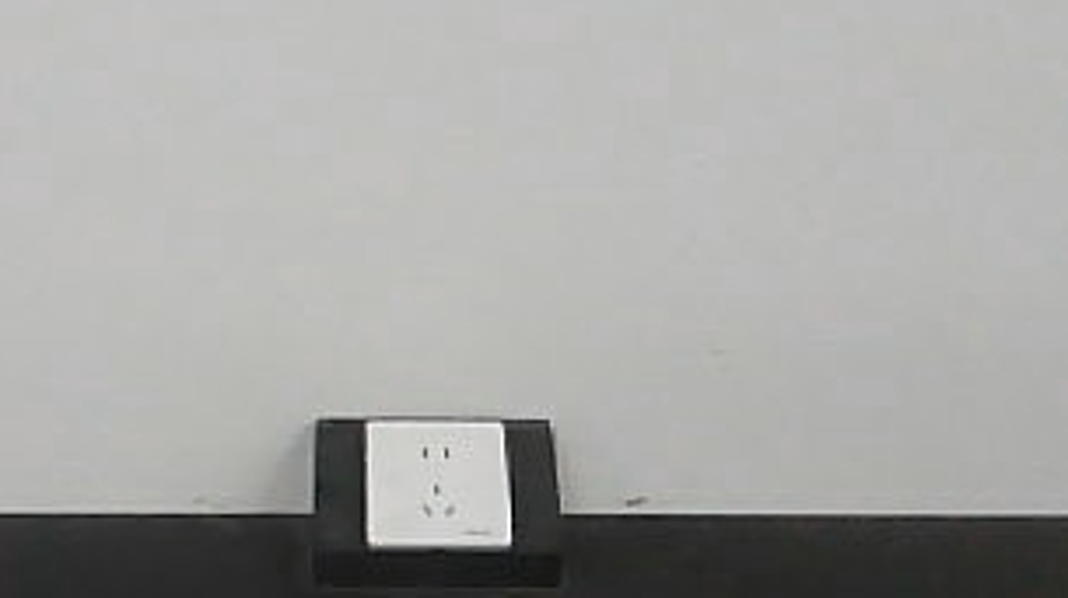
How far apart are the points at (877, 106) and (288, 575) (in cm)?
43.2
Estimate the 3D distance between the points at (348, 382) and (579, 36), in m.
0.247
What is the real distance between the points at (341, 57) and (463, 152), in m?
0.090
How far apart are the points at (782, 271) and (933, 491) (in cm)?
19.1
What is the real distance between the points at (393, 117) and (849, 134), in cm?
26.2
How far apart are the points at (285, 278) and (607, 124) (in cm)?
20.6
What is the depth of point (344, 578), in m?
1.008
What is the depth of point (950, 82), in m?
0.991
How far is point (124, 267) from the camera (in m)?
1.028
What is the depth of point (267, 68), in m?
0.980
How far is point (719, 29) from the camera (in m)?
0.966
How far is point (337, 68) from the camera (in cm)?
97.7
